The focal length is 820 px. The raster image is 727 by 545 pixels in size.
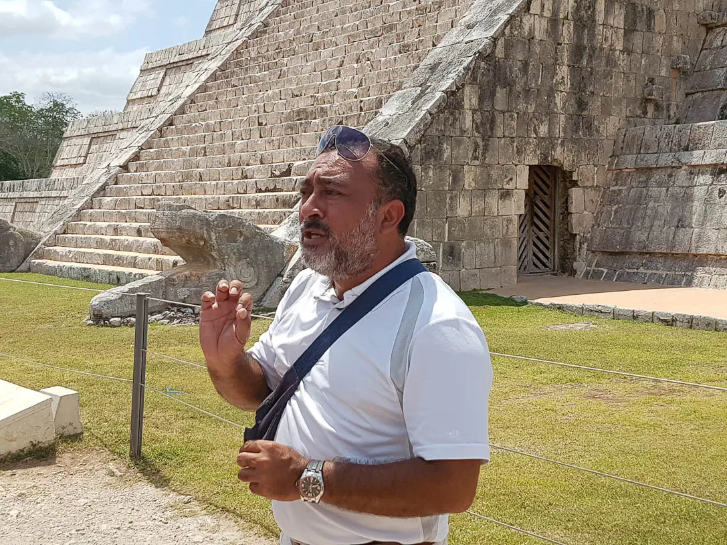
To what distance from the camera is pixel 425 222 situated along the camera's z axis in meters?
9.82

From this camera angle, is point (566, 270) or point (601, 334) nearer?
point (601, 334)

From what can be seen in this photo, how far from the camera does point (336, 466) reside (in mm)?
1663

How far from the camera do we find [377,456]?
1.75 metres

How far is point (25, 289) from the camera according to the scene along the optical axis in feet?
35.6

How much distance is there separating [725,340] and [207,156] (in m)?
8.61

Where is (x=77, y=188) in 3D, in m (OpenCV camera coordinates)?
(-5.10, -1.51, 14.62)

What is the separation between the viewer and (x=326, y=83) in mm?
12781

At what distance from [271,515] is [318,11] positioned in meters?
13.1

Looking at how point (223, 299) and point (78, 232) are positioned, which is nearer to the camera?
point (223, 299)

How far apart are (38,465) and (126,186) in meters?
10.00

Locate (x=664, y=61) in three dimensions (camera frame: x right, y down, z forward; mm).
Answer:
(4490, -3153, 12211)

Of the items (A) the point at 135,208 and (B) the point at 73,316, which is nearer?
(B) the point at 73,316

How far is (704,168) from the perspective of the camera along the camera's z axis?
34.6ft

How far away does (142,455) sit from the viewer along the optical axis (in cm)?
436

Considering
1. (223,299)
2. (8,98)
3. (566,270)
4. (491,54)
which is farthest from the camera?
(8,98)

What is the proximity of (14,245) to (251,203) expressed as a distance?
4.69 metres

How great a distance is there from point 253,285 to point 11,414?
4.28 meters

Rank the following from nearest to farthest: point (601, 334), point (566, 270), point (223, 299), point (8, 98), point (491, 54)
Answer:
point (223, 299) → point (601, 334) → point (491, 54) → point (566, 270) → point (8, 98)

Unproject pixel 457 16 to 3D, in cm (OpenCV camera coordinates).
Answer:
(136, -370, 1183)

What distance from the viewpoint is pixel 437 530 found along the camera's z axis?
5.86 feet

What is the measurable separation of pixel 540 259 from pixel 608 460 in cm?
827

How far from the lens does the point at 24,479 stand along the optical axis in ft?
13.5
